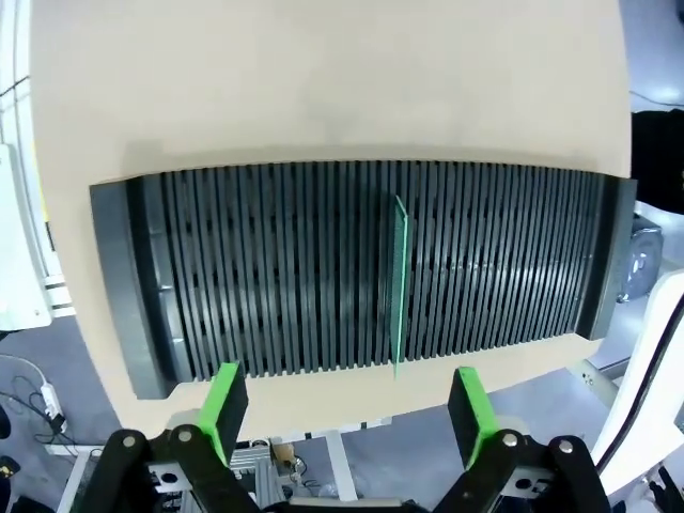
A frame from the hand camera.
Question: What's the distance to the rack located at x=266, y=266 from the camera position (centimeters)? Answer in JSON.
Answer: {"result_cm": 29.1}

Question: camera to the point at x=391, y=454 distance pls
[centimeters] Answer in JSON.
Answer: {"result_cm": 166.0}

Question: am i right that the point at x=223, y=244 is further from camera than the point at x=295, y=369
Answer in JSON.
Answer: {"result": false}

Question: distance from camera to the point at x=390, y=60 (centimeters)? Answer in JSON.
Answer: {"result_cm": 27.2}

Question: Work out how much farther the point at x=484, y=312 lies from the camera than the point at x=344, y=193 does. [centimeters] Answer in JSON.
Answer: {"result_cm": 5.9}

